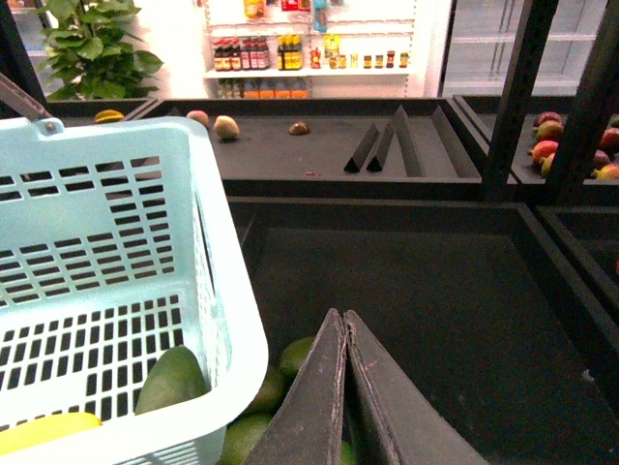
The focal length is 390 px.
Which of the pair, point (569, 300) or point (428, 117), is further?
point (428, 117)

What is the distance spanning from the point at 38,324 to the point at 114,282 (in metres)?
0.083

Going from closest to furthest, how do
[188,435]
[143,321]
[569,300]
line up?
[188,435], [143,321], [569,300]

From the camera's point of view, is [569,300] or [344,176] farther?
[344,176]

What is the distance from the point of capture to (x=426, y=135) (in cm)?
130.6

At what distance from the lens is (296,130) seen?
1.365m

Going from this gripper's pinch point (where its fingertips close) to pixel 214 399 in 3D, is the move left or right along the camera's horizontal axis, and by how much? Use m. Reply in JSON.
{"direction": "left", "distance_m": 0.049}

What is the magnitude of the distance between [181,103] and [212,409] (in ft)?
5.294

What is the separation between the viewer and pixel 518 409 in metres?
0.514

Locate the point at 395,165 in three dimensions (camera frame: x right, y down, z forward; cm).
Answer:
(25.1, -21.2, 113.3)

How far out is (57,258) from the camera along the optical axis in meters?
0.376

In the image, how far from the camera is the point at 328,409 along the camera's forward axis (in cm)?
6.6

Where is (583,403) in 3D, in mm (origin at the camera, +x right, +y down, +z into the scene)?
(372, 226, 518)

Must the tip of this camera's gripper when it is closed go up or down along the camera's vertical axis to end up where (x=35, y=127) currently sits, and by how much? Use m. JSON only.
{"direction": "up", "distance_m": 0.112}

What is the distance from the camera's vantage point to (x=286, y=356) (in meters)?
0.546

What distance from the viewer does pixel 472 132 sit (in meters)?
1.134

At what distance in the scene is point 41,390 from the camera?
350 mm

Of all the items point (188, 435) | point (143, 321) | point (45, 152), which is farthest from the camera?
point (143, 321)

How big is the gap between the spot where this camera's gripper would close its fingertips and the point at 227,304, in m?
0.117

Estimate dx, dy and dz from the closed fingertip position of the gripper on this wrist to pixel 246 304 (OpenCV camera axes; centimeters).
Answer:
(-4.2, 1.3, 10.4)

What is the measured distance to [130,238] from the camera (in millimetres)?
388

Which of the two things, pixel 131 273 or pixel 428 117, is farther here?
pixel 428 117

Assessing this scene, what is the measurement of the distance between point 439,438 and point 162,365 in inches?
12.38

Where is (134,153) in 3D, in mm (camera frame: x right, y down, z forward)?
(-156, -75, 342)

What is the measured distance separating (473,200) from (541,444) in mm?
548

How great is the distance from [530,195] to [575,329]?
0.369 metres
